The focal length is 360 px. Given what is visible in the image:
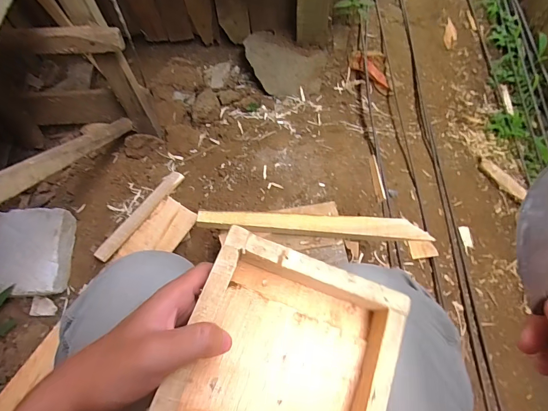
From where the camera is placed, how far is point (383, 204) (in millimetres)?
843

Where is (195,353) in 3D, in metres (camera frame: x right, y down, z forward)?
(-0.049, 0.092, 0.221)

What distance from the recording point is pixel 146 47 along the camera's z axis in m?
1.214

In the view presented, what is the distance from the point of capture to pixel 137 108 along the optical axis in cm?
92.5

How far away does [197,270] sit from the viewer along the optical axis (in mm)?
285

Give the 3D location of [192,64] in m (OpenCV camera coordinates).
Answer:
(-0.272, -0.472, 1.196)

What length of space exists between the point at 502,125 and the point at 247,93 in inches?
30.45

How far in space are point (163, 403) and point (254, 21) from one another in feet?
3.748

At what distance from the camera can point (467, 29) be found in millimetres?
1268

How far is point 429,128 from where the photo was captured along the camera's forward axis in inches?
41.59

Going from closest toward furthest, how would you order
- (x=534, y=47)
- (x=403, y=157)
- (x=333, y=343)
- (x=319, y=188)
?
(x=333, y=343) < (x=319, y=188) < (x=403, y=157) < (x=534, y=47)

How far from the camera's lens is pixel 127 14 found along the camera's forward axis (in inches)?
43.15

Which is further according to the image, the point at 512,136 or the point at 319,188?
the point at 512,136

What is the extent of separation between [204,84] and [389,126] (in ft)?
1.889

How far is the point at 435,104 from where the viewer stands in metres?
1.101

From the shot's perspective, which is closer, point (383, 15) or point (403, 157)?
point (403, 157)

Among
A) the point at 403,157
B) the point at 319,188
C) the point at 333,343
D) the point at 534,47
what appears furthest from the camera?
the point at 534,47

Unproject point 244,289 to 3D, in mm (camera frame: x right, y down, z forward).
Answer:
(-24, 67, 285)

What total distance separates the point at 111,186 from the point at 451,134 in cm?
98.3

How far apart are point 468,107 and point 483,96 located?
80 mm

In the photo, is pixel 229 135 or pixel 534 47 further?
pixel 534 47

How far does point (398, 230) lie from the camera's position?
64.2 centimetres

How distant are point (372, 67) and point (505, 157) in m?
0.471
